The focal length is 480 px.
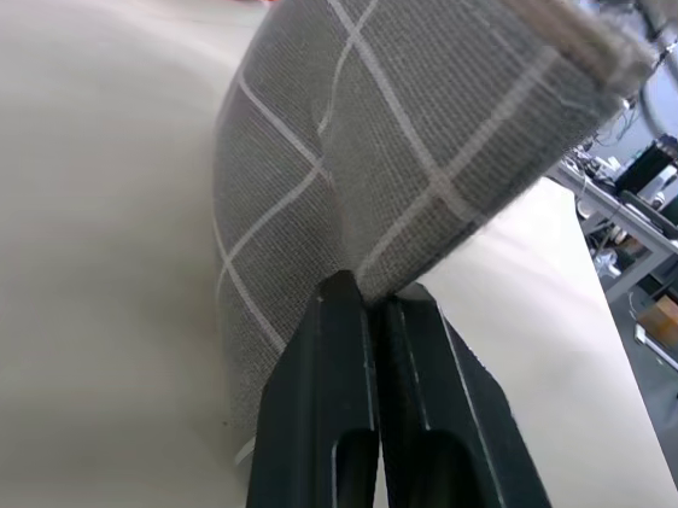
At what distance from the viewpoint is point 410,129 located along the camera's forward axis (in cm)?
7.6

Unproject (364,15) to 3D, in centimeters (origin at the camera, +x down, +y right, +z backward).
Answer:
(-4.9, 0.5, -9.7)

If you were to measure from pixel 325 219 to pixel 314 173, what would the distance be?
0.013 metres

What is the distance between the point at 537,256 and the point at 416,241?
1.199 feet

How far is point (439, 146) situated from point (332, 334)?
0.032 meters

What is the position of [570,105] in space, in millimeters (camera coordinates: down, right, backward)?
(-19, 30, -62)

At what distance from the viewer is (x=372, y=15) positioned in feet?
0.311

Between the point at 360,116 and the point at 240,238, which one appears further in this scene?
the point at 240,238

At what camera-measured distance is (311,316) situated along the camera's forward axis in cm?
6.9

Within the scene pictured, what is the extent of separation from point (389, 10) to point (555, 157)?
4.6 centimetres

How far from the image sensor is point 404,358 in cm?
6.6

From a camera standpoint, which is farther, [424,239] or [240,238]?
[240,238]

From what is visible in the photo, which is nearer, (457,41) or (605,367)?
(457,41)

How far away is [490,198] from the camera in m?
0.066

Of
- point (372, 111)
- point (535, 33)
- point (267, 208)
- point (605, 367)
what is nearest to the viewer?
point (535, 33)

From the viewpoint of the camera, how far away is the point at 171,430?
120mm

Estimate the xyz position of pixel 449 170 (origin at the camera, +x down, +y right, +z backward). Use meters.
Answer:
(-0.012, 0.016, -0.069)

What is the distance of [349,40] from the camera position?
101 millimetres

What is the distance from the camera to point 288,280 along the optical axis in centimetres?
10.9

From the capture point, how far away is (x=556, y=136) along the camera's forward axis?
6.3cm

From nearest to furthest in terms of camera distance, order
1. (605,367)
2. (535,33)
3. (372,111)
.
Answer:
(535,33), (372,111), (605,367)

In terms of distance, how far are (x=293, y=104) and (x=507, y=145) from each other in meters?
0.072

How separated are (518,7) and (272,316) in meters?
0.078
